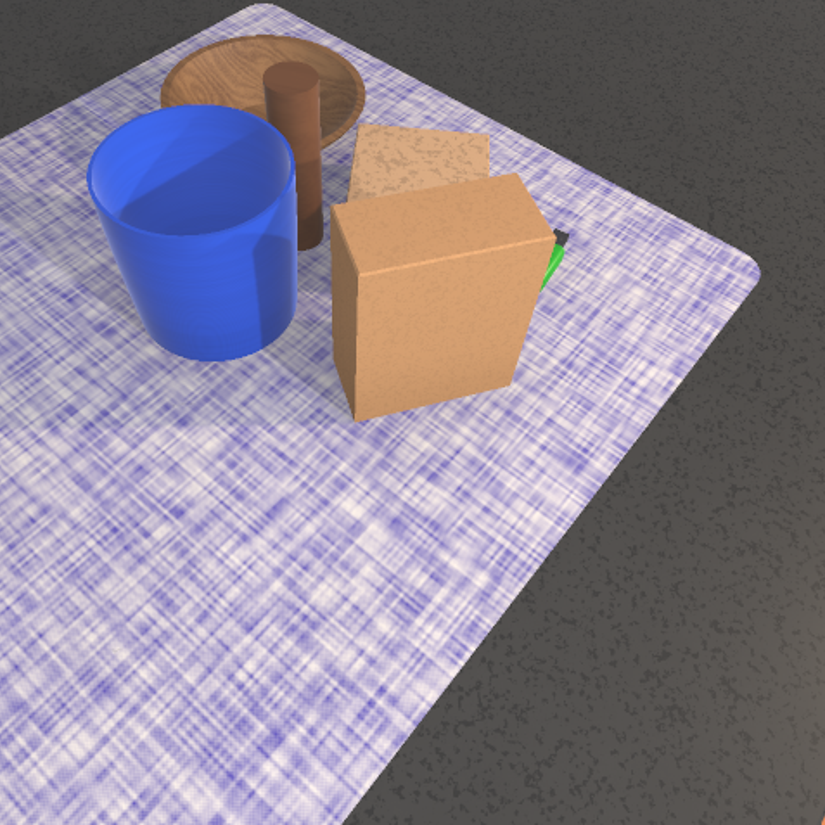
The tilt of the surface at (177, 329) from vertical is 3 degrees.
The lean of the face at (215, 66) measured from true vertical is 43 degrees.
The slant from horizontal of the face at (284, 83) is 1 degree.
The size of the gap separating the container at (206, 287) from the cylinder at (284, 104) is 0.3 inches.
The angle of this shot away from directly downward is 34 degrees.
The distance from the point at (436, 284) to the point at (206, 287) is 3.7 inches.
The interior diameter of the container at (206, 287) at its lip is 3.0 inches.
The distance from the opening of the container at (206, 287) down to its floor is 3.0 inches.
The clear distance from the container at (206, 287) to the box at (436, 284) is 1.0 inches.
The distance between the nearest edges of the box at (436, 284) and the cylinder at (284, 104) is 2.8 inches.
